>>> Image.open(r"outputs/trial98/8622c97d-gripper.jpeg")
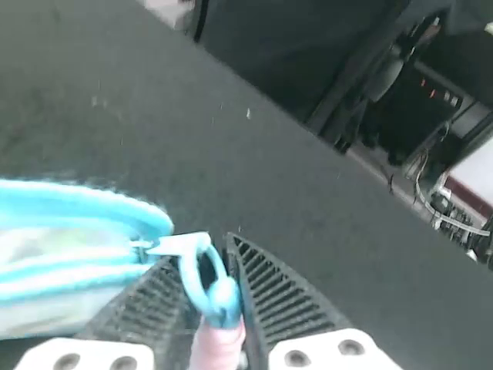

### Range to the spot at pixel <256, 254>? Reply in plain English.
That's 11.8 cm.

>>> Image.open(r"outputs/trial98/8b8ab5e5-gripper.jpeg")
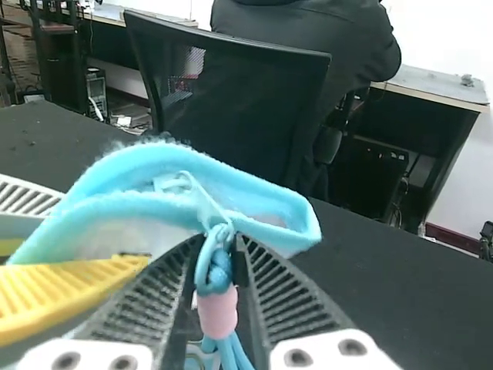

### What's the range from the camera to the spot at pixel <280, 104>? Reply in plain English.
66.9 cm.

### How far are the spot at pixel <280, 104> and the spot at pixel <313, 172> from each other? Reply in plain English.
Around 18.4 cm.

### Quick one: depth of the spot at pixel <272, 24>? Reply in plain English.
Around 70.2 cm.

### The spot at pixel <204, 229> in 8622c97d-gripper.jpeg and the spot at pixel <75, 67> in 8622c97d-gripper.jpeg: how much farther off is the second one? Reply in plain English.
Something like 7.3 cm.

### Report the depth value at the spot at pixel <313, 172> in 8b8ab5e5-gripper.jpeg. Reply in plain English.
The depth is 77.1 cm.

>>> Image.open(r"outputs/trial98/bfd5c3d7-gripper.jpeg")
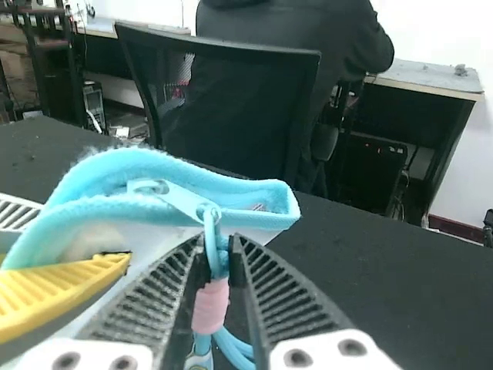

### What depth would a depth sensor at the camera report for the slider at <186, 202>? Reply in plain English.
The slider at <186, 202> sits about 14.9 cm away.

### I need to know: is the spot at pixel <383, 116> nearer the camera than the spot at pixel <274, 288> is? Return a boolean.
False

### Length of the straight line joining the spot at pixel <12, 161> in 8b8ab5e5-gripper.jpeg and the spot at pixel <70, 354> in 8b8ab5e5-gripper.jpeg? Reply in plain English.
Estimated: 47.6 cm.

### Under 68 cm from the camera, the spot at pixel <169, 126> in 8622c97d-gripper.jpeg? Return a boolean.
True

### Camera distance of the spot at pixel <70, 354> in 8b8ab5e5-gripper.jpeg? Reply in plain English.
That's 7.2 cm.

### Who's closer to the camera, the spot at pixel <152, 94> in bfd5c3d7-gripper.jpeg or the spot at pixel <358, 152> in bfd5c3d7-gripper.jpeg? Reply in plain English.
It looks like the spot at pixel <152, 94> in bfd5c3d7-gripper.jpeg is nearer.

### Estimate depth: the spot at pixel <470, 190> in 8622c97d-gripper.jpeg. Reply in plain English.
The spot at pixel <470, 190> in 8622c97d-gripper.jpeg sits about 160.7 cm away.

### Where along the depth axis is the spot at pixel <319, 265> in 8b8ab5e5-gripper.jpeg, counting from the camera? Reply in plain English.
Roughly 36.2 cm.

